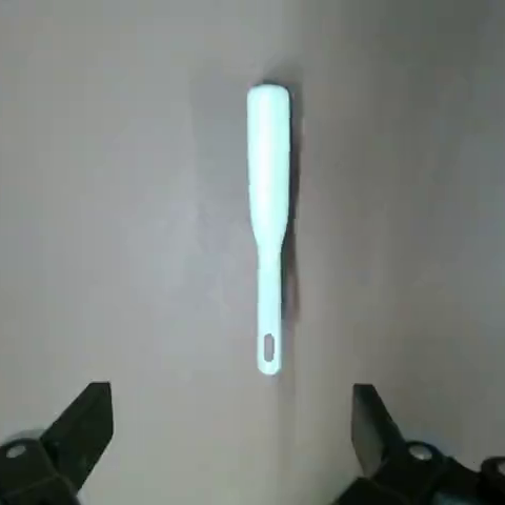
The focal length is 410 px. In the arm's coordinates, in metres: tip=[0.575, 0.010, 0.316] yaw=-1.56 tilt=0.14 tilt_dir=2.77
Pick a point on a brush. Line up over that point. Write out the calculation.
Brush: at (267, 226)
Going straight down, the gripper lands at: (265, 243)
Error right in the picture ≈ 0.002 m
Error up in the picture ≈ 0.017 m
Picture right, in the arm's axes = (cos(yaw), sin(yaw)) = (cos(-1.56), sin(-1.56)) = (0.011, -1.000)
Picture up, in the arm's axes = (-sin(yaw), cos(yaw)) = (1.000, 0.011)
Move = error right · picture right + error up · picture up = 0.002 · (0.011, -1.000) + 0.017 · (1.000, 0.011) = (0.017, -0.002) m
Target = tip + move = (0.575, 0.010) + (0.017, -0.002) = (0.592, 0.008) m
Distance to move = √(0.017² + (-0.002)²) = 0.017 m
Lined up before moving (within 0.02 m)? 0.017 < 0.02, so yes
